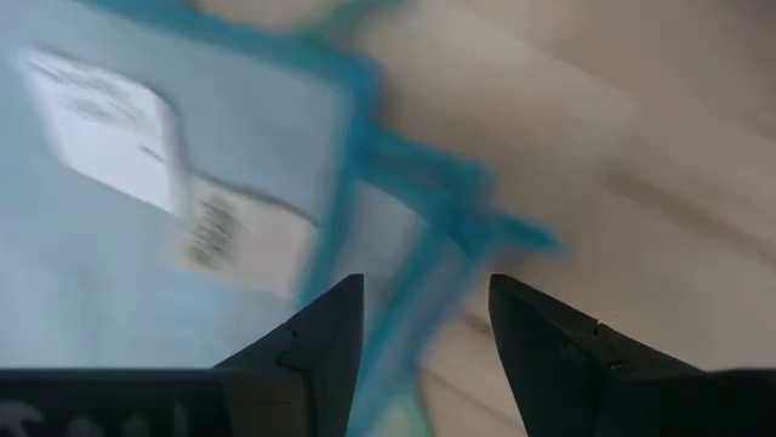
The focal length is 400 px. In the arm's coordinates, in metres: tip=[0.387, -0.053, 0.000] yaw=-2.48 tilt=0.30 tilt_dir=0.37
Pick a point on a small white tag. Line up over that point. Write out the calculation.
Small white tag: at (106, 117)
Where the gripper would land: (433, 274)
Offset right in the picture ~ -0.116 m
Offset up in the picture ~ 0.045 m
Picture right, in the arm's axes = (cos(yaw), sin(yaw)) = (cos(-2.48), sin(-2.48)) = (-0.789, -0.614)
Picture up, in the arm's axes = (-sin(yaw), cos(yaw)) = (0.614, -0.789)
Move = offset right * picture right + offset up * picture up = -0.116 * (-0.789, -0.614) + 0.045 * (0.614, -0.789) = (0.119, 0.036) m
Target = tip + move = (0.387, -0.053) + (0.119, 0.036) = (0.506, -0.017) m
Distance to move = sqrt(0.119**2 + 0.036**2) = 0.124 m
Lined up before moving (within 0.02 m)? 0.124 >= 0.02, so no
